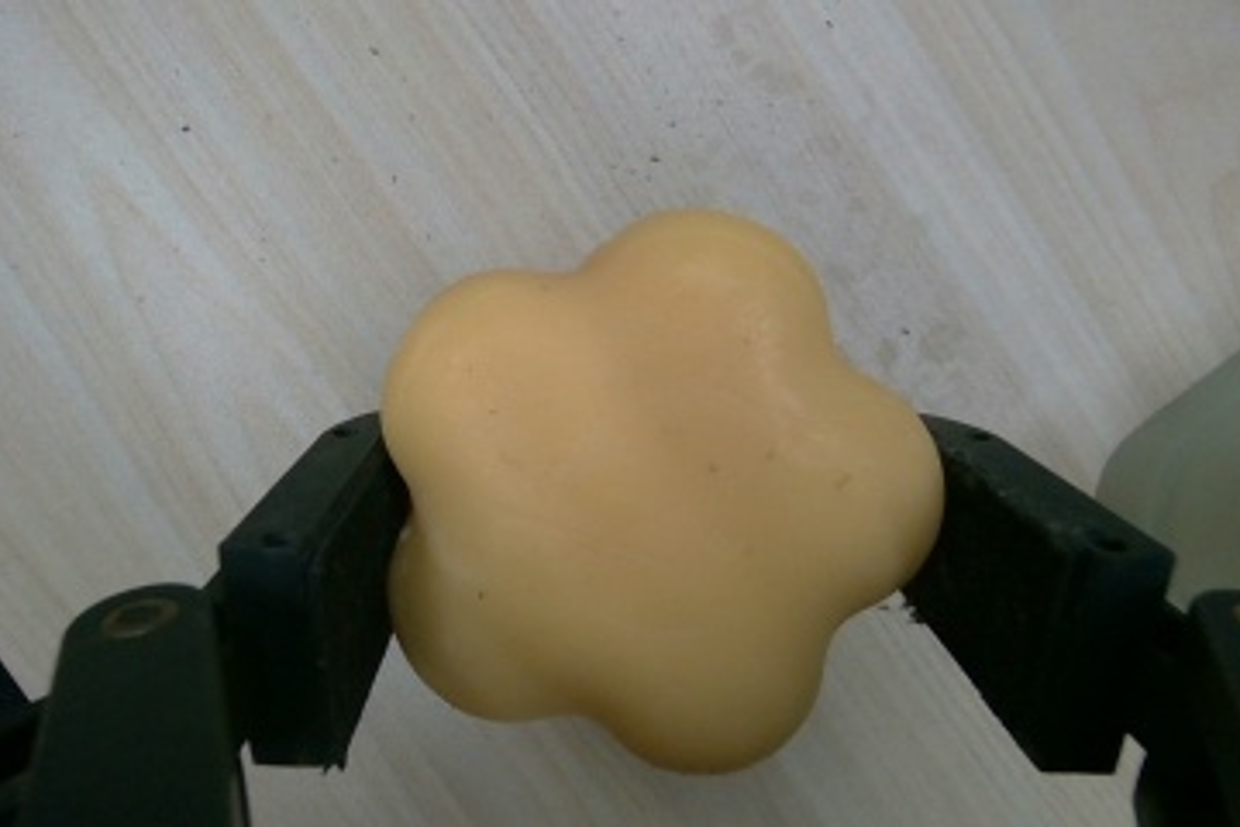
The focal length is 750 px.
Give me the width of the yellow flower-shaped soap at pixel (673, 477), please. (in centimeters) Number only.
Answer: 5.6
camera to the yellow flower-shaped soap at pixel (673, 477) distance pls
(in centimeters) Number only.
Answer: 7.4
